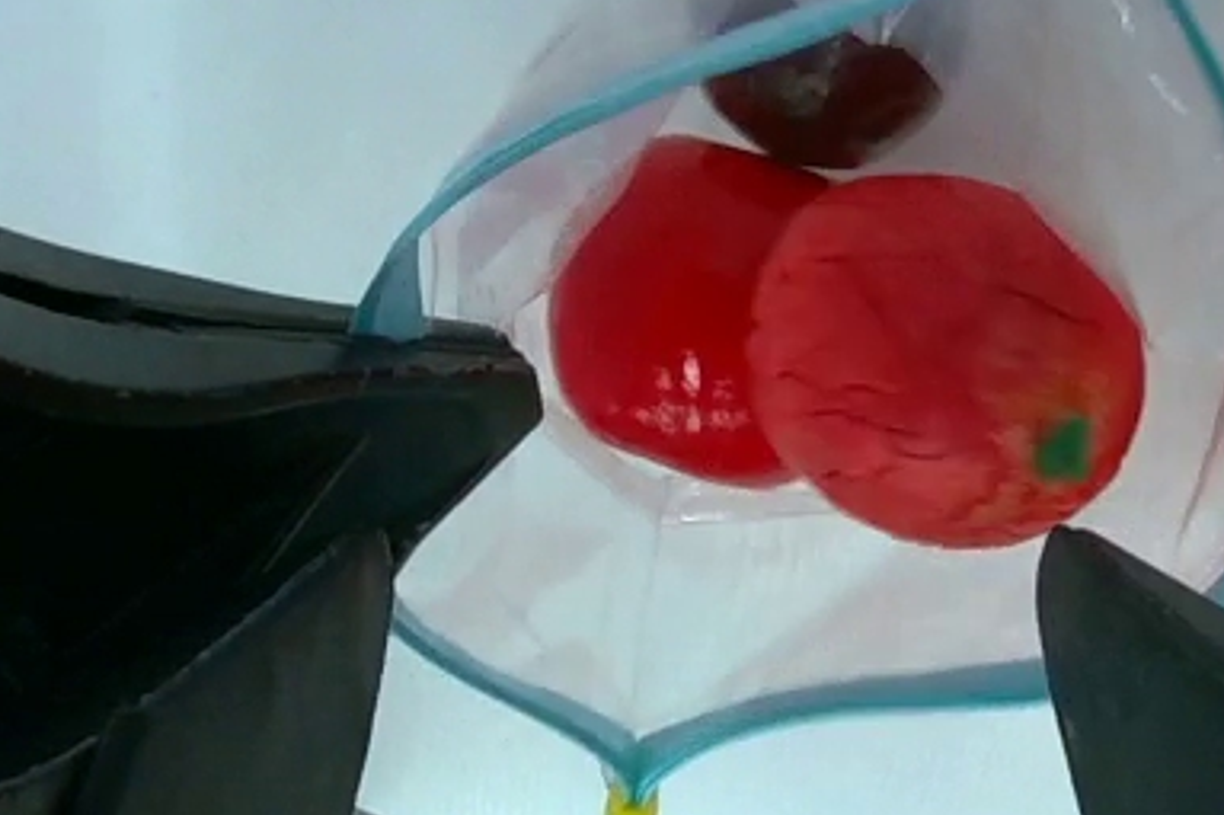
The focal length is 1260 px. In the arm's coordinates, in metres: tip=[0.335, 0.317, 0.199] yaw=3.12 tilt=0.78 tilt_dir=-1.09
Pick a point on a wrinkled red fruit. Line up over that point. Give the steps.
Wrinkled red fruit: at (944, 362)
Spot straight below the gripper: (877, 442)
Error right in the image ≈ 0.010 m
Error up in the image ≈ 0.014 m
Image right, in the arm's axes = (cos(yaw), sin(yaw)) = (cos(3.12), sin(3.12)) = (-1.000, 0.022)
Image up, in the arm's axes = (-sin(yaw), cos(yaw)) = (-0.022, -1.000)
Move = error right · image right + error up · image up = 0.010 · (-1.000, 0.022) + 0.014 · (-0.022, -1.000) = (-0.010, -0.014) m
Target = tip + move = (0.335, 0.317) + (-0.010, -0.014) = (0.325, 0.303) m
Length of the move = √((-0.010)² + (-0.014)²) = 0.017 m
Lined up to begin with (within 0.02 m)? 0.017 < 0.02, so yes
